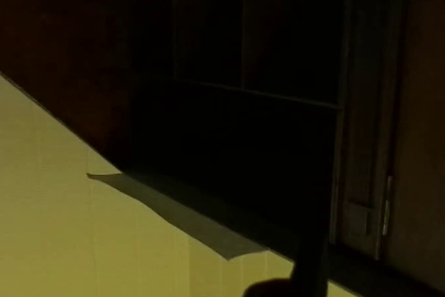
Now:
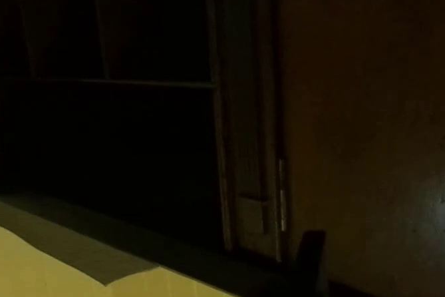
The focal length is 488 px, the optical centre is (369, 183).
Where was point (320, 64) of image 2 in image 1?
[436, 104]
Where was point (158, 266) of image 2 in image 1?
[268, 249]
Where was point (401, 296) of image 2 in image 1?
out of view
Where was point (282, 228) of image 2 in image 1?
[383, 232]
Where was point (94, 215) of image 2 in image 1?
[210, 199]
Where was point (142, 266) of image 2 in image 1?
[254, 248]
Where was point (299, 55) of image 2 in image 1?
[418, 94]
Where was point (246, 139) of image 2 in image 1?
[360, 155]
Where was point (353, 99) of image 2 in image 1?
out of view
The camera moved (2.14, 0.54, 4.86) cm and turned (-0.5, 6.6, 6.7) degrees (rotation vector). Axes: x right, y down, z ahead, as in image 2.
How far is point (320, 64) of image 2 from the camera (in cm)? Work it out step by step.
Match in image 1: (436, 104)
Lens distortion: small
With the camera's turn undone = (436, 104) rotated by (0.5, -6.6, -6.7) degrees = (370, 96)
Disparity in x = 370 - 320 = 50 px
Pixels from centre = 370 - 369 = 1 px
Depth = (focal length * move right - pixels from centre * move ahead) / disparity = (488 * 2.14 - 1 * 4.86) / 50 = (1044.32 - 4.86) / 50 = 1039.46 / 50 = 20.8 cm
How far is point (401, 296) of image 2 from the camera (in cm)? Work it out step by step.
Match in image 1: out of view, so can't triangulate
Depth by eye ≈ 21.3 cm
